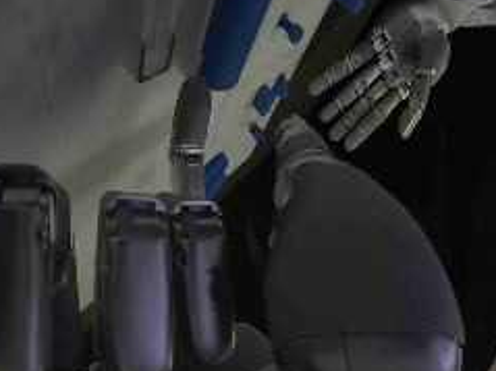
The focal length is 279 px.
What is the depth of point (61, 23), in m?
0.082
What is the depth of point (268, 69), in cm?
27.7
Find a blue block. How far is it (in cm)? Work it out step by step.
Pixel: (239, 11)
Opposite edges: (211, 11), (259, 27)
Size in the image = √((259 - 211)² + (27 - 11)²) = 51 px
Physical size ≈ 2.2 cm
Depth = focal length · physical size / size in the image = 279 · 2.2 / 51 = 12.0 cm
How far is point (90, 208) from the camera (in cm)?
16.3
